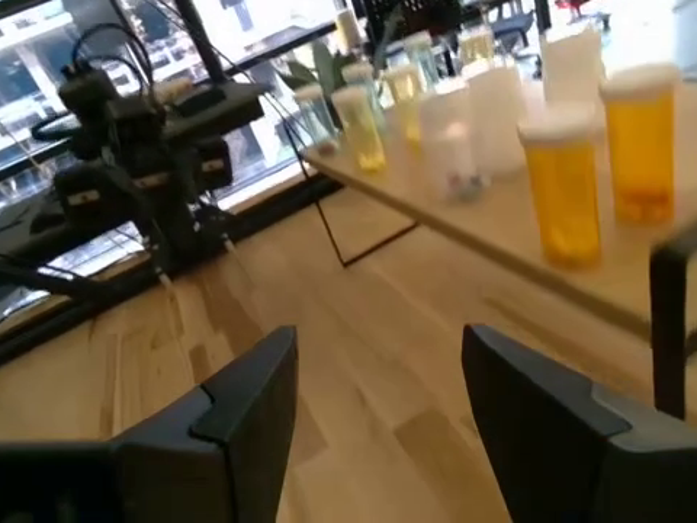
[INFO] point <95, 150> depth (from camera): 518 millimetres
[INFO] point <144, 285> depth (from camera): 701 millimetres
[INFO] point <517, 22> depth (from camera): 3375 millimetres
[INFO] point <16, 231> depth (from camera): 1049 millimetres
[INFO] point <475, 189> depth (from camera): 271 millimetres
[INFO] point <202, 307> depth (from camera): 595 millimetres
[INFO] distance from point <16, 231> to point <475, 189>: 1135 millimetres
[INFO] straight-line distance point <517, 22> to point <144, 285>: 3541 millimetres
